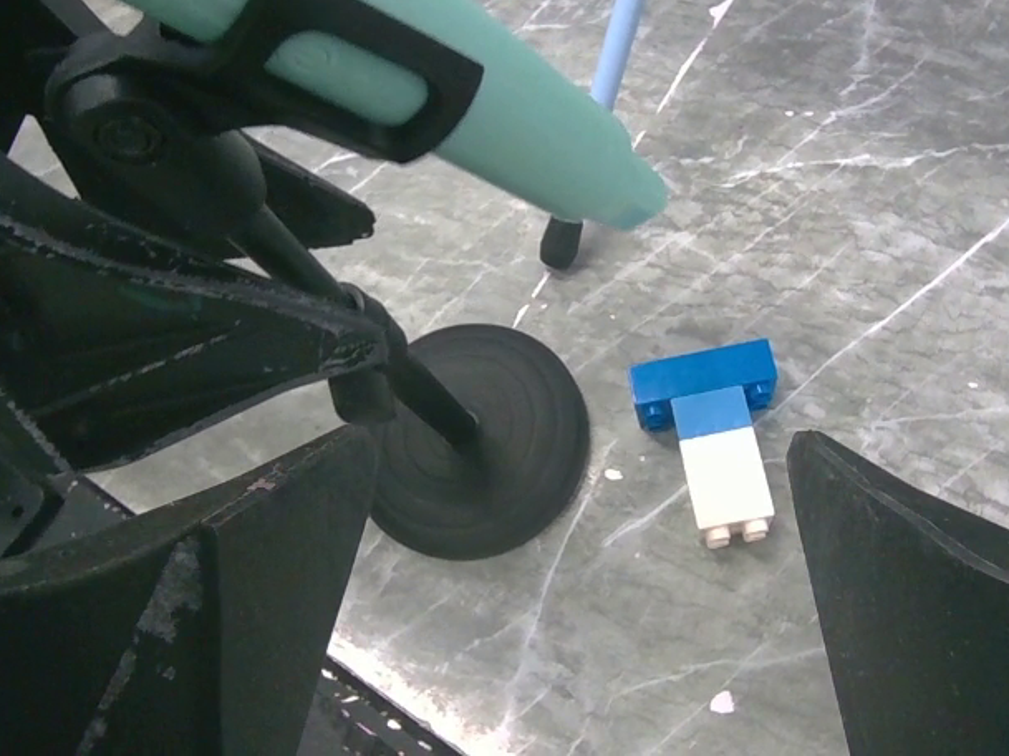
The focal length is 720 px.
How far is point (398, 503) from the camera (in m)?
0.331
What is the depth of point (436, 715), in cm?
30.5
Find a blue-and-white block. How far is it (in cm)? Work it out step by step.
Position in the image: (701, 392)
Opposite edges: (699, 354), (734, 533)
Apparent span = √((734 - 699)² + (533 - 354)²) = 182 px
Physical span ≈ 7.8 cm
Depth = focal length · physical span / apparent span = 720 · 7.8 / 182 = 30.9 cm
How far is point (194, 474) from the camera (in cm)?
36.3
